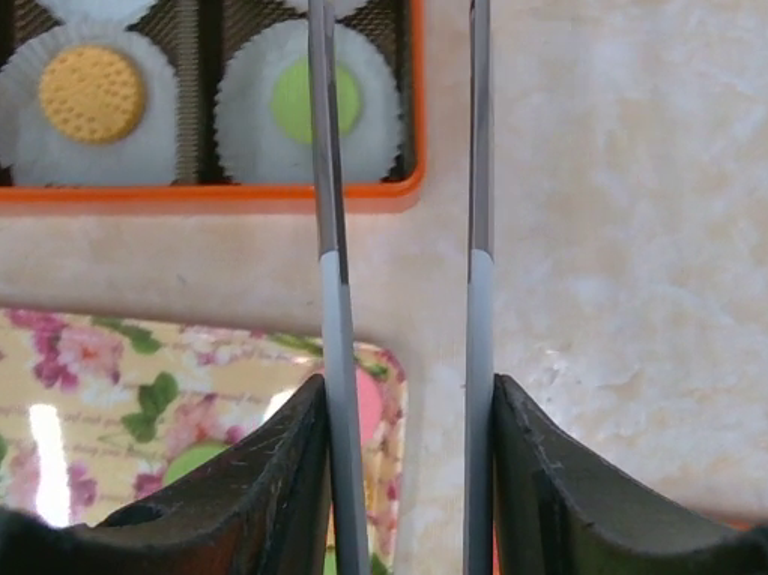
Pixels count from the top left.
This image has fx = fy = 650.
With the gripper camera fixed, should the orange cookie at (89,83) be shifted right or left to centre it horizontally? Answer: right
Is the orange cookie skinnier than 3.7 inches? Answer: yes
